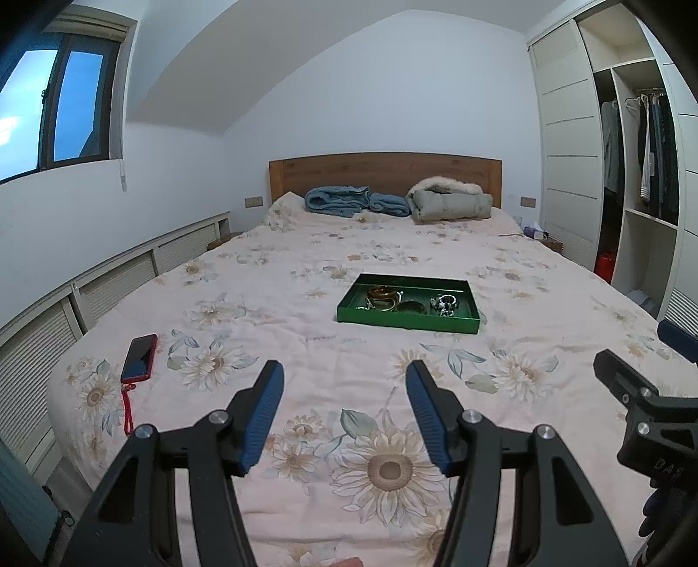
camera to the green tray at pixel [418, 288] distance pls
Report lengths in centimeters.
71.0 cm
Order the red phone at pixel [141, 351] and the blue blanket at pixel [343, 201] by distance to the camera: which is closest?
The red phone
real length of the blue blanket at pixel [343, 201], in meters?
0.417 m
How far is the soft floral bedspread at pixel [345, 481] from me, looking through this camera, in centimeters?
24.9 cm
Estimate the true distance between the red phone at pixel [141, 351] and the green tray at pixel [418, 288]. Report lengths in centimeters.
71.3 cm
